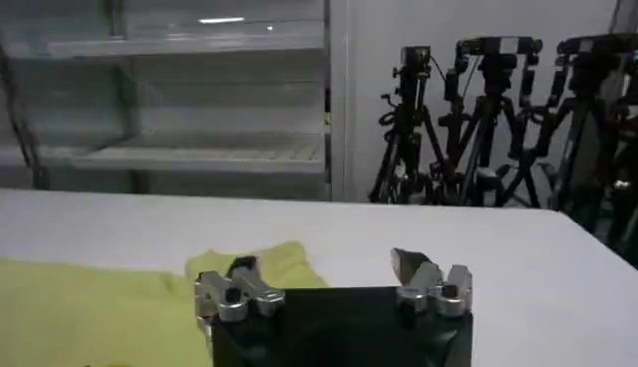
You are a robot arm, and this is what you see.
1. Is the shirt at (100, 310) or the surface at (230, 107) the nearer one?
the shirt at (100, 310)
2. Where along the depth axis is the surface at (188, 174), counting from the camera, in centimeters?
147.3 centimeters
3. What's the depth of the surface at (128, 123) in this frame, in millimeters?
1430 millimeters
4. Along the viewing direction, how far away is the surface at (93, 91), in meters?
1.364 meters
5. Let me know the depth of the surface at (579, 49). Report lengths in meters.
0.975 meters
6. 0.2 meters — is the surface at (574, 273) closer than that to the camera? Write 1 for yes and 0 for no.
0
